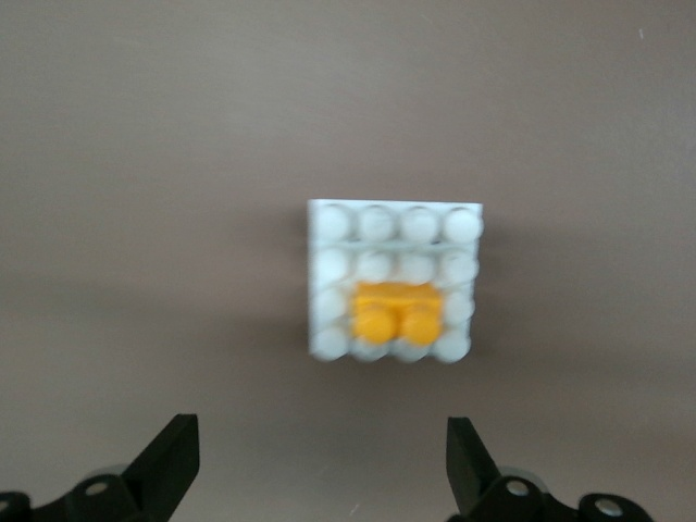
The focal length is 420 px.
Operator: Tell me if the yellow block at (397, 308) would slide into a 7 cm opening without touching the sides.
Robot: yes
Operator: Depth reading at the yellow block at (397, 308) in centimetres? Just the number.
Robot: 30.0
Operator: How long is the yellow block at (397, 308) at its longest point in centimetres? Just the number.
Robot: 6.5
